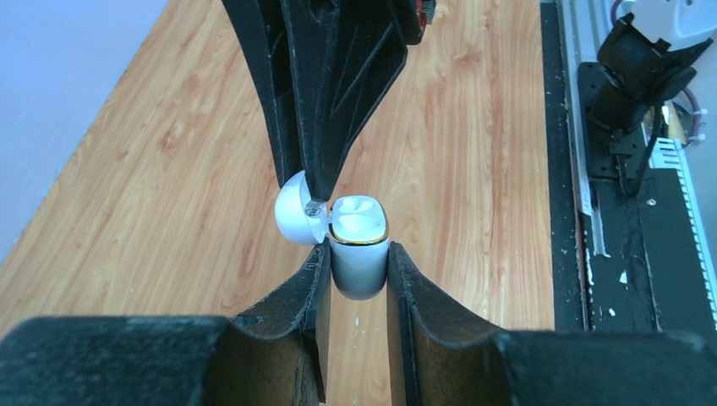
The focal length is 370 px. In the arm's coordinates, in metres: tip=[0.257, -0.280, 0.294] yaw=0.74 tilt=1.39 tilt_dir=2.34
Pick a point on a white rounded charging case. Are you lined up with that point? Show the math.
White rounded charging case: at (354, 224)
Spot straight below the gripper: (361, 249)
Error right in the picture ≈ 0.001 m
Error up in the picture ≈ 0.001 m
Picture right, in the arm's axes = (cos(yaw), sin(yaw)) = (cos(0.74), sin(0.74)) = (0.738, 0.674)
Picture up, in the arm's axes = (-sin(yaw), cos(yaw)) = (-0.674, 0.738)
Move = error right × picture right + error up × picture up = 0.001 × (0.738, 0.674) + 0.001 × (-0.674, 0.738) = (0.000, 0.001) m
Goal = tip + move = (0.257, -0.280) + (0.000, 0.001) = (0.257, -0.279) m
Length of the move = √(0.000² + 0.001²) = 0.001 m
Lined up (within 0.02 m)? 0.001 < 0.02, so yes
